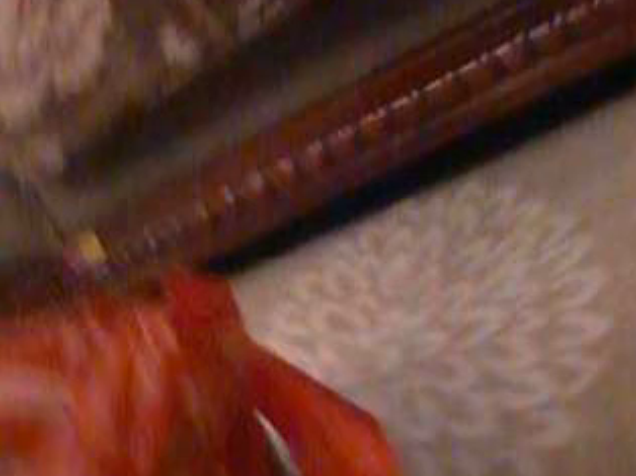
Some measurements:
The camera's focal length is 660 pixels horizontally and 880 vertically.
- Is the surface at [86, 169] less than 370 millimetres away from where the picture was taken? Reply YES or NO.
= NO.
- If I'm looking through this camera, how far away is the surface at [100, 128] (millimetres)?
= 719
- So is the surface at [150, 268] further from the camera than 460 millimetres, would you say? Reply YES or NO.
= YES.
